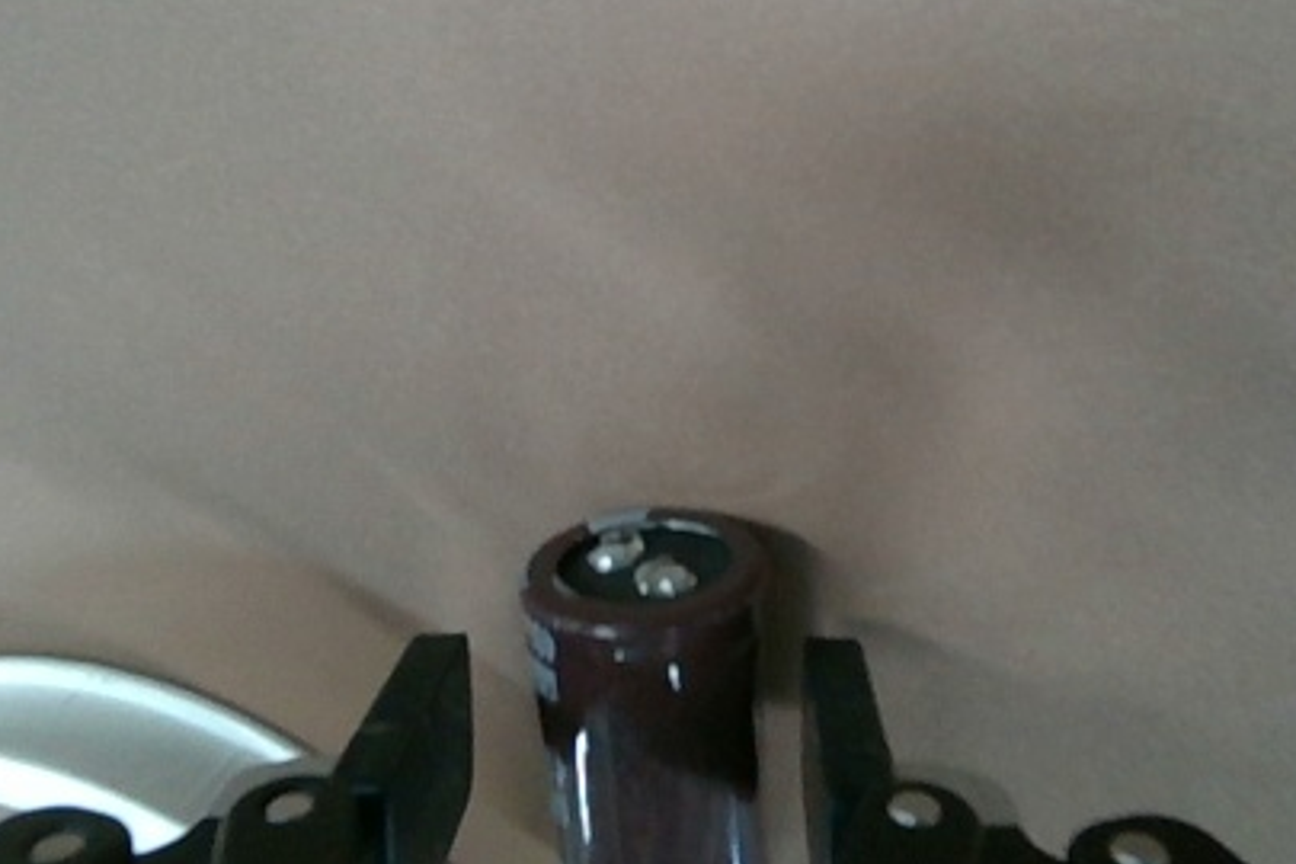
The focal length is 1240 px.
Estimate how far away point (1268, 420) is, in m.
0.143
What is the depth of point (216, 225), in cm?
16.6
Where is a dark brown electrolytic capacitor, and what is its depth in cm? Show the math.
Location: (648, 747)
Edges: (555, 773), (756, 770)
Size in the image = sqrt((756 - 555)**2 + (773 - 770)**2) = 201 px
Actual size ~ 2.4 cm
Depth = focal length * actual size / size in the image = 1240 * 2.4 / 201 = 14.8 cm
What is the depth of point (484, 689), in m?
0.177
